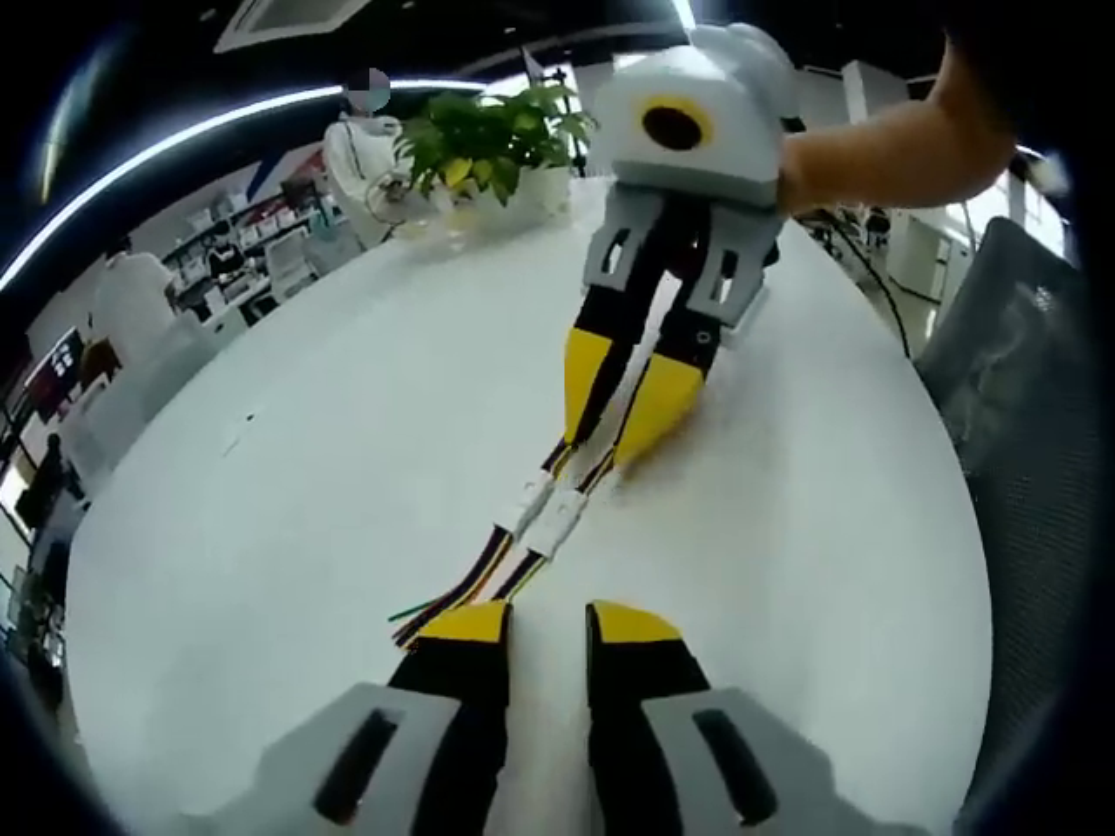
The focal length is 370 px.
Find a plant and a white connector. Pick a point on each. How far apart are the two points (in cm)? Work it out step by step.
Plant: at (466, 143), depth ≈ 45.6 cm
White connector: at (516, 518), depth ≈ 15.0 cm
Difference across the image ≈ 53.1 cm
Depth difference = 45.6 − 15.0 = 30.6 cm
Total distance = √(difference across the image² + depth difference²) = √(53.1² + 30.6²) = 61.3 cm
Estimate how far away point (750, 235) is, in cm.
12.2
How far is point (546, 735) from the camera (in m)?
0.090
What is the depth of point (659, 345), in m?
0.135
